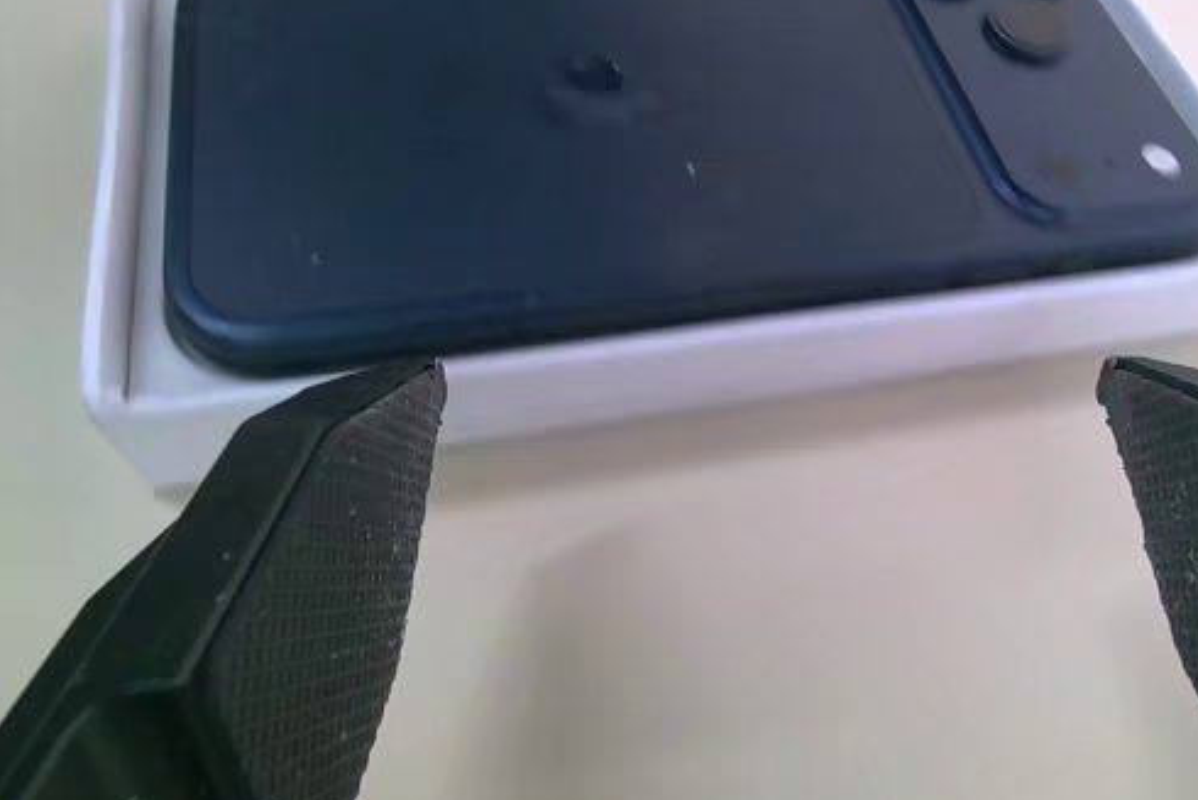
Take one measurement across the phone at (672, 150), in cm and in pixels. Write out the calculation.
Physical size ≈ 16.2 cm
Opposite edges: (169, 164), (1190, 136)
Size in the image = sqrt((1190 - 169)^2 + (164 - 136)^2) = 1021 px
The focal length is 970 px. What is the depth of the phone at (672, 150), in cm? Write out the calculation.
Depth = focal length * physical size / size in the image = 970 * 16.2 / 1021 = 15.4 cm
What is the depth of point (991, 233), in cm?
14.6
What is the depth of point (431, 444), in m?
0.095
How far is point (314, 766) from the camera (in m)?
0.067
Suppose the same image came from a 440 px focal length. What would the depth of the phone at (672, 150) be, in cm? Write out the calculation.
Depth = focal length * physical size / size in the image = 440 * 16.2 / 1021 = 7.0 cm
